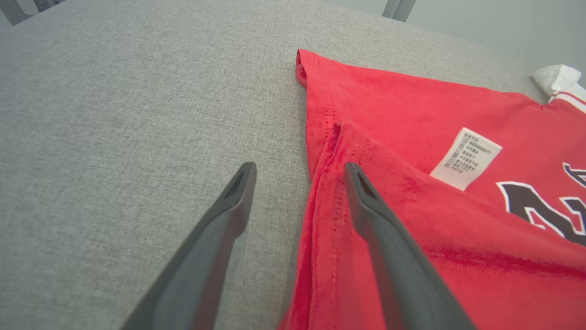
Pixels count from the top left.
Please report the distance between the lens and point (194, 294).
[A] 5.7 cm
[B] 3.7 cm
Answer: [A]
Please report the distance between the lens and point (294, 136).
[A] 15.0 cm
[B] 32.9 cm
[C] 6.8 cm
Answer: [A]
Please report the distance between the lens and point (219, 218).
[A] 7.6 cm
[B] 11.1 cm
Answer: [A]
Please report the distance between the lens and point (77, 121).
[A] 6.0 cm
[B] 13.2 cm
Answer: [B]
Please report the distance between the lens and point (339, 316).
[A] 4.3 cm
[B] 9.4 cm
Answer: [B]
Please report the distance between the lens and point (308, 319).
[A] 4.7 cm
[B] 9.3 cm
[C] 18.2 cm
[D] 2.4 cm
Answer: [B]
